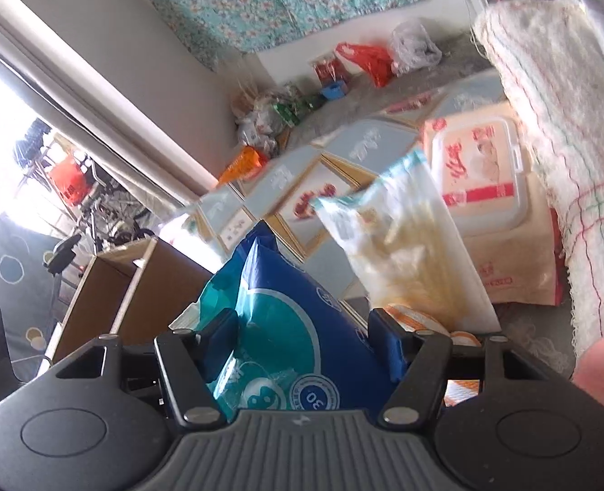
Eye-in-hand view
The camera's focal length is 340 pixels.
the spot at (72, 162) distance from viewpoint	6.3 feet
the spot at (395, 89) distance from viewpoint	4.5 feet
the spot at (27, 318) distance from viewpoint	6.2 feet
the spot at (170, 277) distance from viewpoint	1.3 feet
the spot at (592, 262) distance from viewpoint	0.4 feet
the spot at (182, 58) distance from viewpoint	5.4 feet
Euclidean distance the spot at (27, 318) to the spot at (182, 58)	7.1 feet
